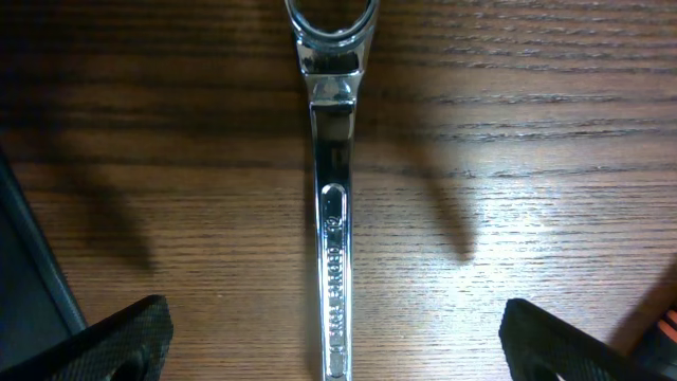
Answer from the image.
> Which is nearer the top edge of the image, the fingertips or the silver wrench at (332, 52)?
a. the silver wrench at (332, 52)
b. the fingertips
a. the silver wrench at (332, 52)
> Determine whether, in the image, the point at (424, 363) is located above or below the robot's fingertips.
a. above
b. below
b. below
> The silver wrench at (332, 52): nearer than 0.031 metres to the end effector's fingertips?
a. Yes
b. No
b. No
